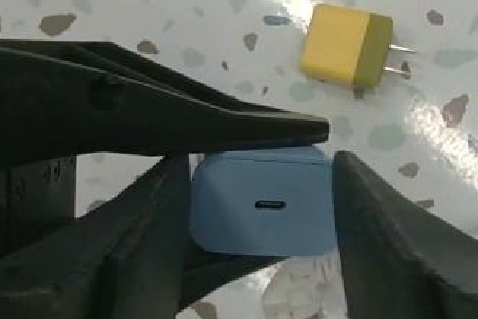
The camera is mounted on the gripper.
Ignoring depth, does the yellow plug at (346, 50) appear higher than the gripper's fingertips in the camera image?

yes

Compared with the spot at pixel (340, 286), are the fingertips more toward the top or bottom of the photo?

top

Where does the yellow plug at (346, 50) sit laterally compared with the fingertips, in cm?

4.5 centimeters to the right

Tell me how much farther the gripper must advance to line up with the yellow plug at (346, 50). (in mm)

approx. 137 millimeters

